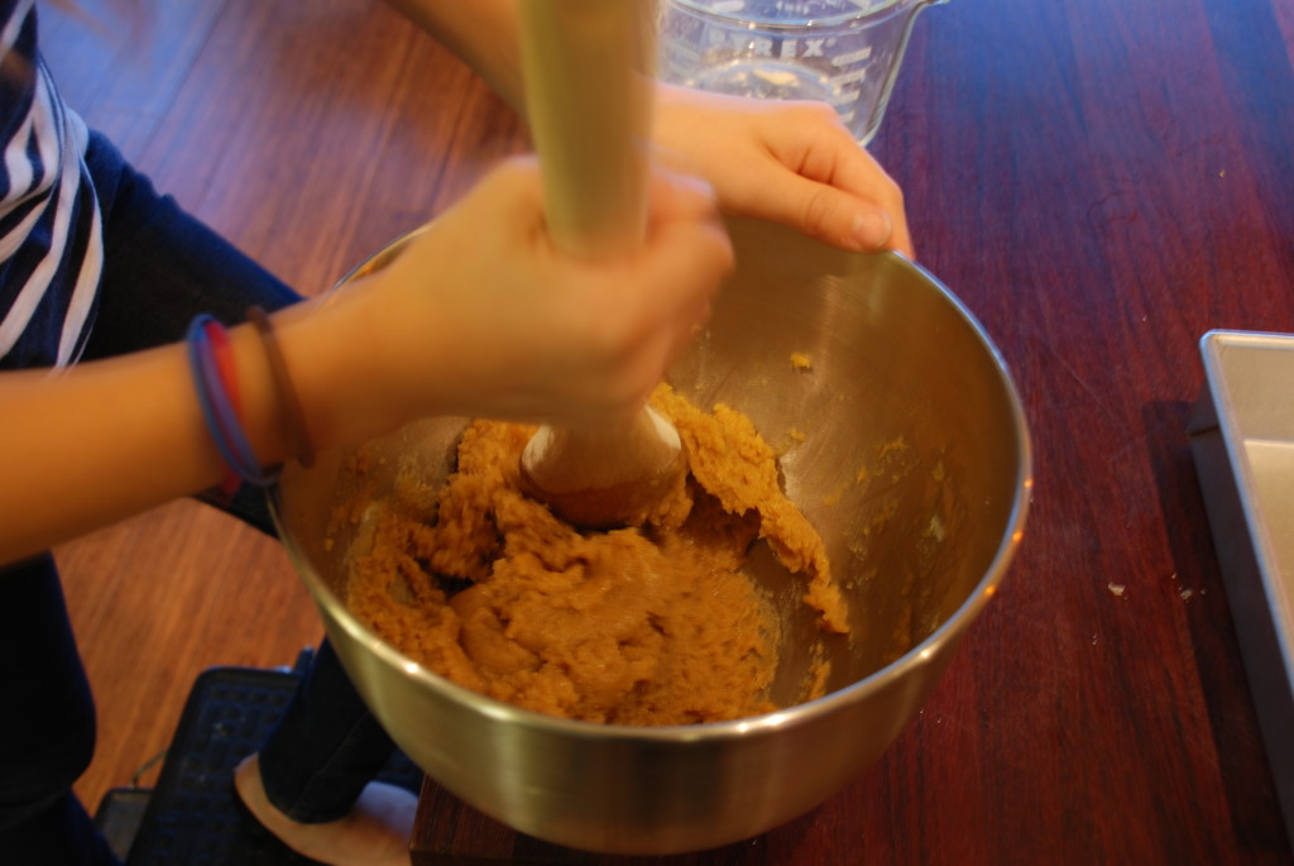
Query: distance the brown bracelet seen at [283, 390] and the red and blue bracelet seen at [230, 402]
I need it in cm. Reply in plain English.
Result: Straight-line distance, the brown bracelet seen at [283, 390] to the red and blue bracelet seen at [230, 402]: 1.6cm.
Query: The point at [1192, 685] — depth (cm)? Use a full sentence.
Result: The z-distance from the camera to the point at [1192, 685] is 53.6cm.
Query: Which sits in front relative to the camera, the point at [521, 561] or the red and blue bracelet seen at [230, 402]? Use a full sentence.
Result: Comparing the point at [521, 561] and the red and blue bracelet seen at [230, 402], the smaller distance from the camera belongs to the red and blue bracelet seen at [230, 402].
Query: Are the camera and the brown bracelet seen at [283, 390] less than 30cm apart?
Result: no
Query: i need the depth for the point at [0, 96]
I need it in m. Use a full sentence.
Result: Seen from the camera, the point at [0, 96] lies at a depth of 0.552m.
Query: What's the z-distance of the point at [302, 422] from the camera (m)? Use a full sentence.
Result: The depth of the point at [302, 422] is 0.412m.
